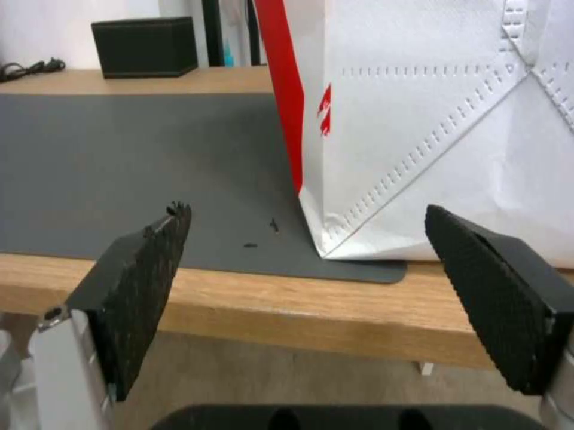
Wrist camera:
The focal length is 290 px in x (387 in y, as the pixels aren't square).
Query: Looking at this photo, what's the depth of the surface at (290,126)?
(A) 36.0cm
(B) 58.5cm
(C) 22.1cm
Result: C
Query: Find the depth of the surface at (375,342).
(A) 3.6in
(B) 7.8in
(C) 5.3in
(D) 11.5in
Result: B
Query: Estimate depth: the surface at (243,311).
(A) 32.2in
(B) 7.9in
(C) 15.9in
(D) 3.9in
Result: B
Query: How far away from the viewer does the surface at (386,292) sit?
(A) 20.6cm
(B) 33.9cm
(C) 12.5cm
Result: A
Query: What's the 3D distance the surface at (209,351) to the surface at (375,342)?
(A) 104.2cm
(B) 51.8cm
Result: A
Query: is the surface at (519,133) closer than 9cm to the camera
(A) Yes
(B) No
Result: B
